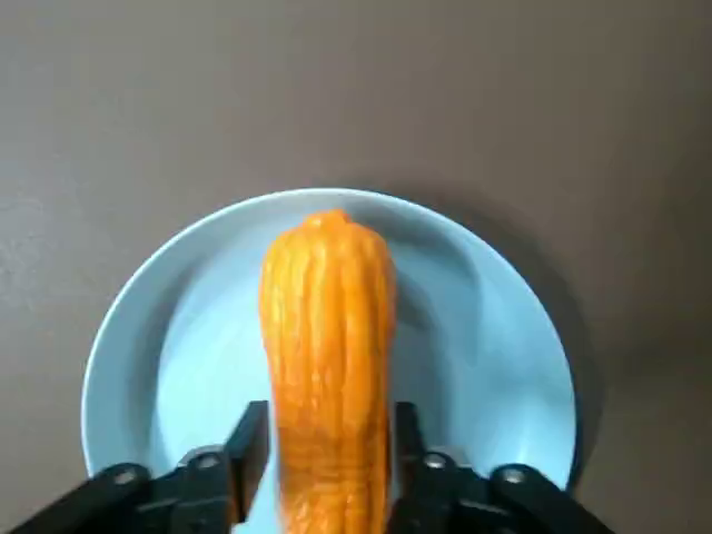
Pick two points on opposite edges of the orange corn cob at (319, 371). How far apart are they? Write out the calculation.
Physical size ≈ 3.5 cm
Edges: (269, 371), (386, 371)
Apparent size = 386 - 269 = 117 px
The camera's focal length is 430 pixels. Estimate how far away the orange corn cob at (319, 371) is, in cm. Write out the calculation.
Depth = focal length * physical size / apparent size = 430 * 3.5 / 117 = 12.9 cm
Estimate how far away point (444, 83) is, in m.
0.16
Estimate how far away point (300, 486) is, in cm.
12.7
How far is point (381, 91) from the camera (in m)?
0.16
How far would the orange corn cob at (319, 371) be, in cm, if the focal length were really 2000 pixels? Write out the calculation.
Depth = focal length * physical size / apparent size = 2000 * 3.5 / 117 = 59.8 cm
